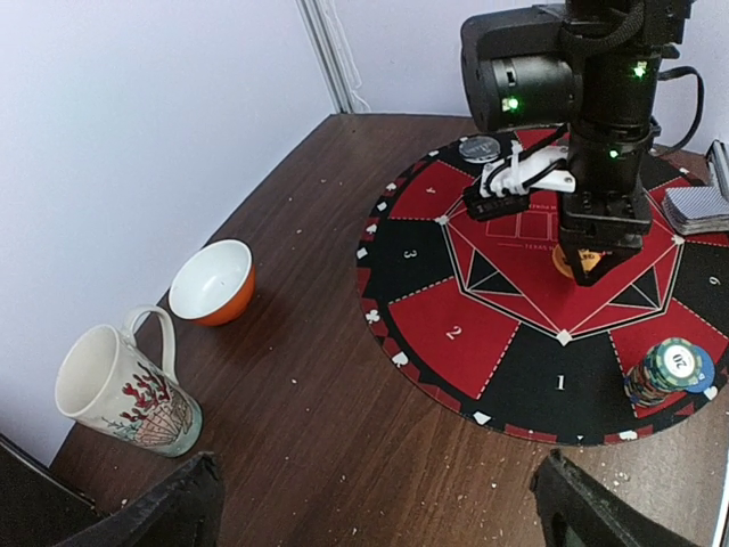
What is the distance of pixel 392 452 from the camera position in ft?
0.989

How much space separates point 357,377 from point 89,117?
1.501 feet

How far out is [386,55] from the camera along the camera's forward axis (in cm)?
64.6

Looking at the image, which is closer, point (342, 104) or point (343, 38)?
point (343, 38)

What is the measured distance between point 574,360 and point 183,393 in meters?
0.381

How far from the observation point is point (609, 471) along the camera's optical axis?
0.239 metres

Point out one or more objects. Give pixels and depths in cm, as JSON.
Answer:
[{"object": "blue disc", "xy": [705, 374], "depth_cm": 25.0}]

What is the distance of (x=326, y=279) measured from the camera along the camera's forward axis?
44.6 cm

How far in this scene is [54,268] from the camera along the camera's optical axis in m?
0.368

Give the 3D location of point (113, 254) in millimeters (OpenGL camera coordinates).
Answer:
(-360, 40, -441)

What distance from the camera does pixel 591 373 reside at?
0.961 feet

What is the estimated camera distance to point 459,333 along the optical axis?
1.167 feet

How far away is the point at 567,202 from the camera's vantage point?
24.1 centimetres

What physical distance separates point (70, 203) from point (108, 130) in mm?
107

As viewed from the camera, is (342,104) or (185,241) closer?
(185,241)

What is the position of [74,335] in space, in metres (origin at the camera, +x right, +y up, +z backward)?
(-0.408, -0.070, -0.406)

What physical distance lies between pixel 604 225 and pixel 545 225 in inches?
7.39

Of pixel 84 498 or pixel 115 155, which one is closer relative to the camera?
pixel 84 498
